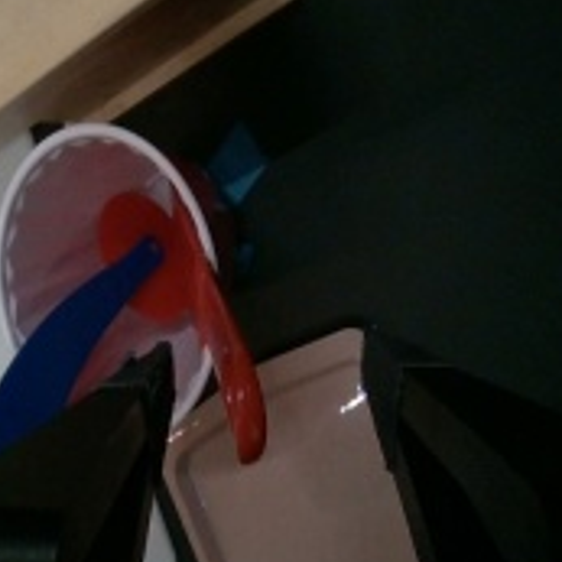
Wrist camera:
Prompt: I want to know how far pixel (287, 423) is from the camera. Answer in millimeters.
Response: 309 mm.

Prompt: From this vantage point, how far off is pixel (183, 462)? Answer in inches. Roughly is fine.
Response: 13 in.

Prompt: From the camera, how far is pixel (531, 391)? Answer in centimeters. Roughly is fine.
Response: 28 cm.

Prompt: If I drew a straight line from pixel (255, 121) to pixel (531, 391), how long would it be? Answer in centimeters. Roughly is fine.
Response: 18 cm.

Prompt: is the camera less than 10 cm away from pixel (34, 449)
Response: Yes.

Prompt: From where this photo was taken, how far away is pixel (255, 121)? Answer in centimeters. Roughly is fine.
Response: 28 cm.

